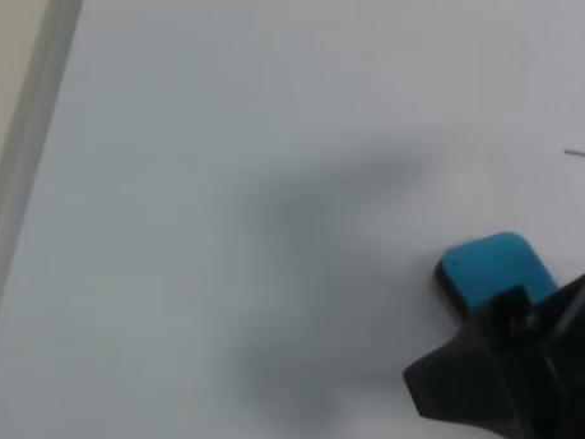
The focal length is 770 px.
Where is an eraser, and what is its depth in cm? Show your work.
Location: (495, 272)
Opposite edges: (442, 289), (540, 261)
Apparent span = sqrt((540 - 442)**2 + (289 - 261)**2) = 102 px
True span ~ 4.6 cm
Depth = focal length * true span / apparent span = 770 * 4.6 / 102 = 34.7 cm
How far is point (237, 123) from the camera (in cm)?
43.7
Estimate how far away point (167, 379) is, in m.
0.345
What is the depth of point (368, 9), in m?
0.486
